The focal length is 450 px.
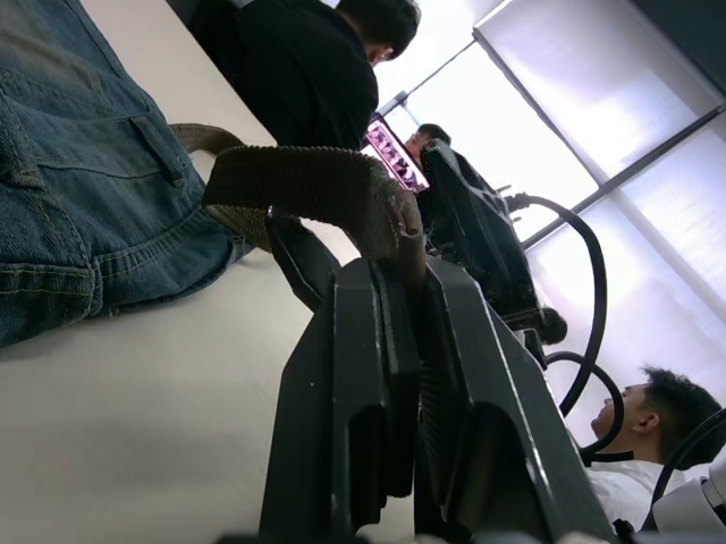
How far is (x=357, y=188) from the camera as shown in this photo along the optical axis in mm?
111

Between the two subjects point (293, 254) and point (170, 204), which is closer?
point (293, 254)

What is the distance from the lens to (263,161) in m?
0.13

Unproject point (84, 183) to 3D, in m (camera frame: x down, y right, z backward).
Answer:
(-0.046, -0.144, -0.229)

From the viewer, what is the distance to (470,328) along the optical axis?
0.07 m

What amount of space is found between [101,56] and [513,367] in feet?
1.33

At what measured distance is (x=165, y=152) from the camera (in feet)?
1.07

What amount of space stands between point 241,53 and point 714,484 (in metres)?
0.97

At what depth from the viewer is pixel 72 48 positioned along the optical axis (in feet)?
1.04

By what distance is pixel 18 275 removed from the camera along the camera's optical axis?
15.3cm

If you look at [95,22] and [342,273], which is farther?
[95,22]

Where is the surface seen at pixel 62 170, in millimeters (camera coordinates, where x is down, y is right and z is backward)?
(-50, -148, -219)

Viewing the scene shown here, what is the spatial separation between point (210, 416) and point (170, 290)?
0.07 metres

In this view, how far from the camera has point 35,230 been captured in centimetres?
16.5

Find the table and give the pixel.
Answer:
(210, 82)

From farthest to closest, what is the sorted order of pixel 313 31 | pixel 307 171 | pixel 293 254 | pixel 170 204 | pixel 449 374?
pixel 313 31 → pixel 170 204 → pixel 293 254 → pixel 307 171 → pixel 449 374

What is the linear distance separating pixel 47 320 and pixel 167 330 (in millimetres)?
71

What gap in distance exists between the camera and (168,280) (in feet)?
0.80
